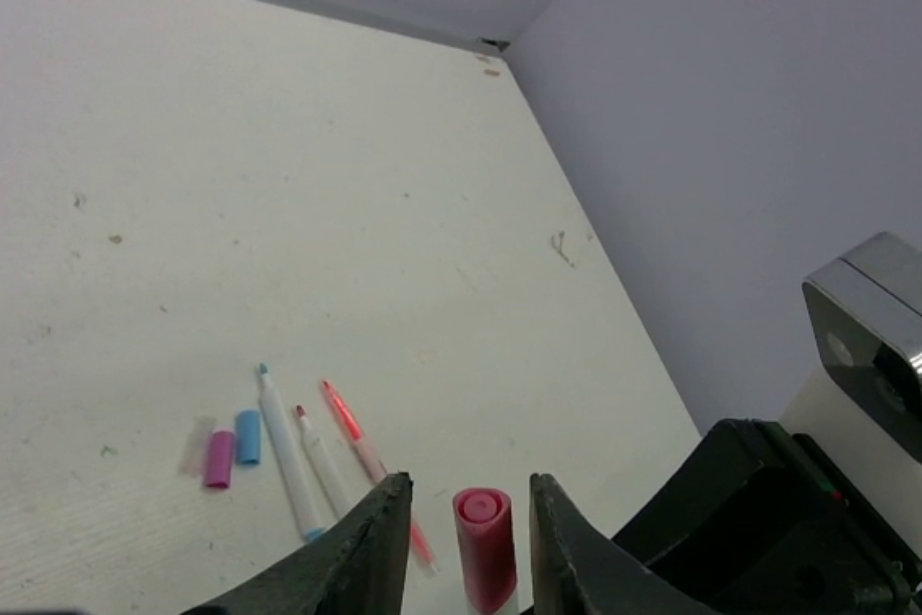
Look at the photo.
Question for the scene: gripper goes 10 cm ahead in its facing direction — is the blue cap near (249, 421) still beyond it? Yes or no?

yes

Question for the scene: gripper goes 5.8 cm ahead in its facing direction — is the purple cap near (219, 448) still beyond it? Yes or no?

yes

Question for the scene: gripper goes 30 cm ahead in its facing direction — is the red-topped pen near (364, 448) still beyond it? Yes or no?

no

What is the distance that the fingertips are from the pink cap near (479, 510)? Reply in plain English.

The pink cap near (479, 510) is located 1.5 cm from the end effector's fingertips.

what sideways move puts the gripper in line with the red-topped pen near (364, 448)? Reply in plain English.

The left/right gap between the gripper fingers and the red-topped pen near (364, 448) measures 8.8 cm left.

